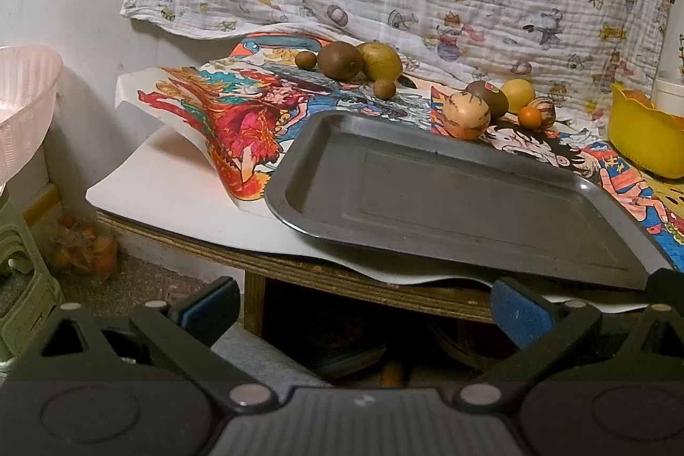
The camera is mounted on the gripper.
Width across the brown kiwi at (339, 60), please. Answer in m. Format: JSON
Answer:
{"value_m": 0.058}
I want to know how far the brown kiwi at (339, 60) is from the yellow-green fruit at (381, 60). Answer in m. Format: JSON
Answer:
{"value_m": 0.063}
